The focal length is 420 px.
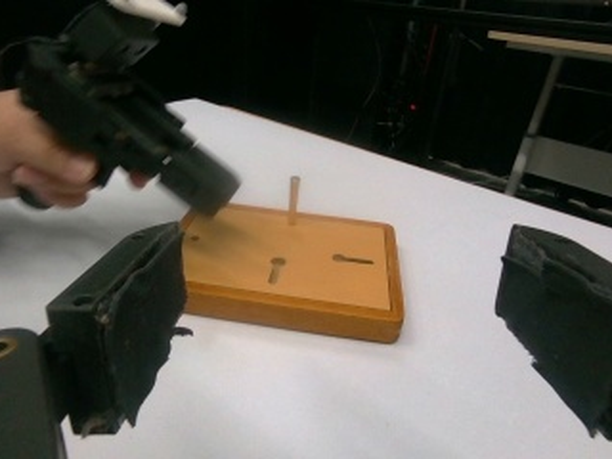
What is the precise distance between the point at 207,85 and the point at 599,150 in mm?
1603

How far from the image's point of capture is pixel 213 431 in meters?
0.202

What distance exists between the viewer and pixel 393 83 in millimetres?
1871

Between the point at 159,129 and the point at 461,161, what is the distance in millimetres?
1954

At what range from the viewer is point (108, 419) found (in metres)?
0.069

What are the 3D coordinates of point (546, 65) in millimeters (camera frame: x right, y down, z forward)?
(979, -667, 1697)

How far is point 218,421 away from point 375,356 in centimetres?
10.0

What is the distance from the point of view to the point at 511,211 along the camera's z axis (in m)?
0.448

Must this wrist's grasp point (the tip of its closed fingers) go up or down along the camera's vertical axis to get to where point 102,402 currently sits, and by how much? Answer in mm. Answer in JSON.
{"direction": "down", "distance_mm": 22}

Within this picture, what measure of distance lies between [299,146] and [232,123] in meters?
0.131

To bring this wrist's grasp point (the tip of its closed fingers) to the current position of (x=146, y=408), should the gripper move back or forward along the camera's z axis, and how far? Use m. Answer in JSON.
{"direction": "forward", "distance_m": 0.097}

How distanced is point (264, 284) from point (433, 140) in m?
1.796

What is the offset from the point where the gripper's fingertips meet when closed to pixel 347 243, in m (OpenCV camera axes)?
(0.025, 0.005, 0.209)

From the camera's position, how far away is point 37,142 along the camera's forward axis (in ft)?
0.829

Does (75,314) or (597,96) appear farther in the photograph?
(597,96)

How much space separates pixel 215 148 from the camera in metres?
0.537

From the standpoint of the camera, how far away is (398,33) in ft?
5.818

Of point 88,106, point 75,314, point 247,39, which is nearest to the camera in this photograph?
point 75,314

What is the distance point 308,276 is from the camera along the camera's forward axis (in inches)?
11.14

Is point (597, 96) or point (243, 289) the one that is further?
point (597, 96)

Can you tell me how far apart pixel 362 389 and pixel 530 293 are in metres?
0.162

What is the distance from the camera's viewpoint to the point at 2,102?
10.06 inches

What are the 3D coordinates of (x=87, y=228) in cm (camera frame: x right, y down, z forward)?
(-18.6, -0.1, 34.9)

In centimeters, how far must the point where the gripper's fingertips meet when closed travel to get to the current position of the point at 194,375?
15.5

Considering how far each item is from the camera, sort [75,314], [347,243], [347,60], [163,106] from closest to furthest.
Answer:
[75,314]
[163,106]
[347,243]
[347,60]

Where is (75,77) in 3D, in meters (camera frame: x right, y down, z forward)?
(-0.132, -0.088, 0.236)

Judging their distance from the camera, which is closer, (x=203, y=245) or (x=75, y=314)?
(x=75, y=314)
